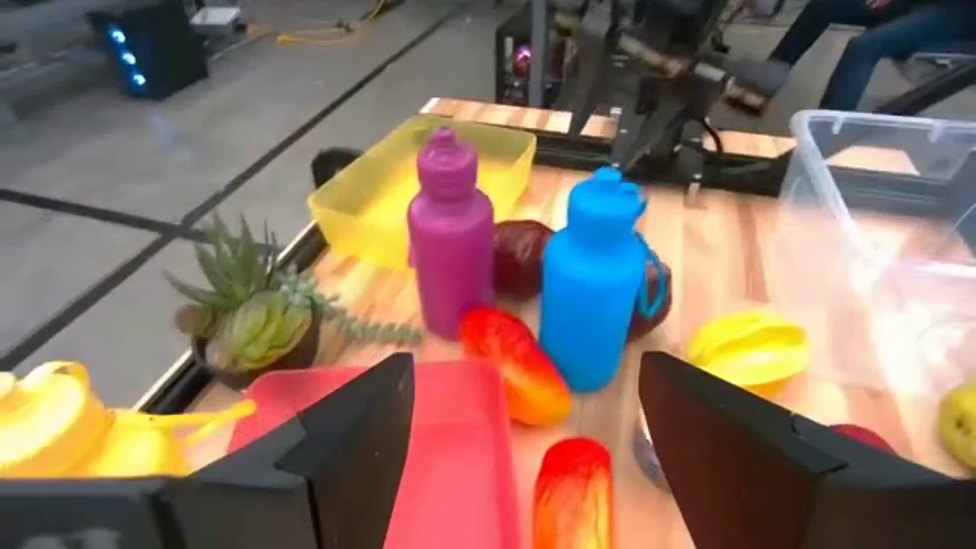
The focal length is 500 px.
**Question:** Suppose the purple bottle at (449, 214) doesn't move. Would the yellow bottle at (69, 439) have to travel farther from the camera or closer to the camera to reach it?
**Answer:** farther

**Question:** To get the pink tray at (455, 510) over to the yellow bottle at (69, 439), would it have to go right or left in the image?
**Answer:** left

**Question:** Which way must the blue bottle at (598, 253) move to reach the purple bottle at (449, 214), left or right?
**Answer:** left

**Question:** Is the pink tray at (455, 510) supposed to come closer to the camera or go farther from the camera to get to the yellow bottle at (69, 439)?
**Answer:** closer

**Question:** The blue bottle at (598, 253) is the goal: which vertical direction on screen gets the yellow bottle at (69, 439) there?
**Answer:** up

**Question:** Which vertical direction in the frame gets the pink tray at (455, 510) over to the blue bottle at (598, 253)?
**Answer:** up

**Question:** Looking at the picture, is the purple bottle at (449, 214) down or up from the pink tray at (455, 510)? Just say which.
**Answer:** up

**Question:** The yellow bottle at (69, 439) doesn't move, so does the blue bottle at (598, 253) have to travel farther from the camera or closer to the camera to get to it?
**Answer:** closer

